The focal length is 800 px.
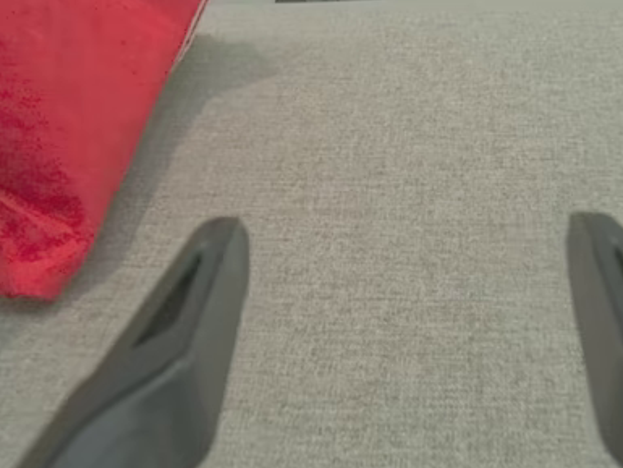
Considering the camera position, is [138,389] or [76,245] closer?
[138,389]

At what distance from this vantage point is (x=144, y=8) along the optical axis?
273 mm

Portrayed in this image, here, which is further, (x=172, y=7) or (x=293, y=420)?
(x=172, y=7)

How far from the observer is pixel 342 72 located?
12.93 inches

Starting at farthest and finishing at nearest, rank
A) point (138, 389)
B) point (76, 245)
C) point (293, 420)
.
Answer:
point (76, 245)
point (293, 420)
point (138, 389)

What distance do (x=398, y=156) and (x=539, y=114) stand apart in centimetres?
5.7

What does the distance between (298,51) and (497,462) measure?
21.3 cm

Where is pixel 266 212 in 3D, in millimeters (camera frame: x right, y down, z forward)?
(-15, -7, 264)

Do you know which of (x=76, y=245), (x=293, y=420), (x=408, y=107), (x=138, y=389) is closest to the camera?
(x=138, y=389)

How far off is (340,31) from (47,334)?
19.1 centimetres

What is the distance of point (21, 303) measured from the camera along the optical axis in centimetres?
25.3

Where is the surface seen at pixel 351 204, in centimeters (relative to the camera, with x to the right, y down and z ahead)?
(1.4, -1.0, 26.2)

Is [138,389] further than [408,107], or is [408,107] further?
[408,107]

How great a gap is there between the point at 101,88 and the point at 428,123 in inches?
4.54

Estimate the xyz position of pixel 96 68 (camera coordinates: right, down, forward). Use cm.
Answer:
(-6.7, -5.2, 25.2)

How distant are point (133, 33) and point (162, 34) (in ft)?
0.050

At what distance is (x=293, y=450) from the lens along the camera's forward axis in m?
0.201

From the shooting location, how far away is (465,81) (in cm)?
31.2

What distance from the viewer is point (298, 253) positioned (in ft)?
0.813

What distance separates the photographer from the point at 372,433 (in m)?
0.200

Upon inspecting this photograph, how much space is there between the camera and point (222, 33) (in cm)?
37.0

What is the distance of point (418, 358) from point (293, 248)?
0.058 meters

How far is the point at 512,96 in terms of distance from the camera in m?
0.300
